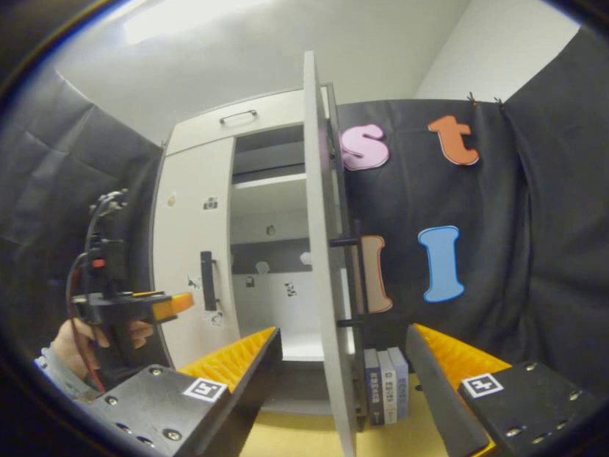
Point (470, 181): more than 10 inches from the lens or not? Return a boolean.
true
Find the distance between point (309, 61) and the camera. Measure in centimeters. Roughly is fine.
It's roughly 28 centimeters from the lens.
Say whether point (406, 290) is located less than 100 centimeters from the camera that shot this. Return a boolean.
true
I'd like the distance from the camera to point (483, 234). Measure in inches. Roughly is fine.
Estimated at 27 inches.
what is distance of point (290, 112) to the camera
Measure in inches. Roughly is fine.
Looks like 21 inches.
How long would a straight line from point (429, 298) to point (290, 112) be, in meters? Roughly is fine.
About 0.81 meters.
